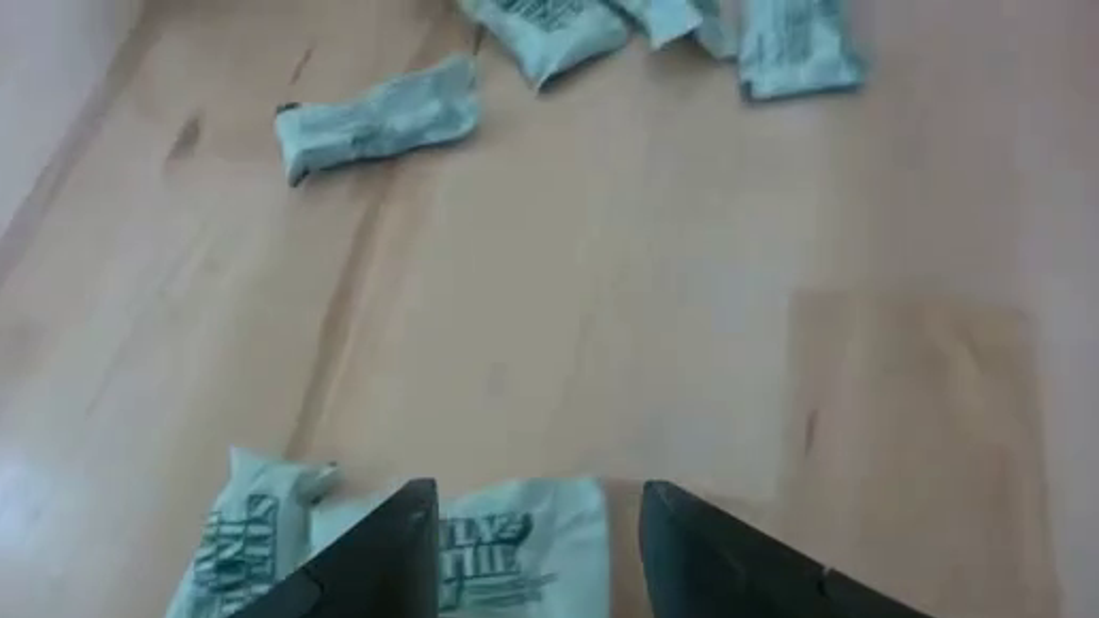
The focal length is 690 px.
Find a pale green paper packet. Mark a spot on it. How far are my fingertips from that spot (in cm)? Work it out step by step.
Where the fingertips would meet: at (542, 510), depth ~ 11.0 cm
Pale green paper packet: at (422, 109), depth ~ 18.2 cm
Ahead = object depth - fingertip depth = 18.2 - 11.0 = 7.2 cm
Right of the fingertips ~ -2.5 cm
Down from the fingertips ~ -9.3 cm
Total distance = sqrt(ahead**2 + right**2 + down**2) = sqrt(7.2**2 + (-2.5)**2 + (-9.3)**2) = 12.0 cm
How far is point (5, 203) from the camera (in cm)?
20.7
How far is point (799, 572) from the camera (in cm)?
7.3
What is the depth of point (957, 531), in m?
0.12
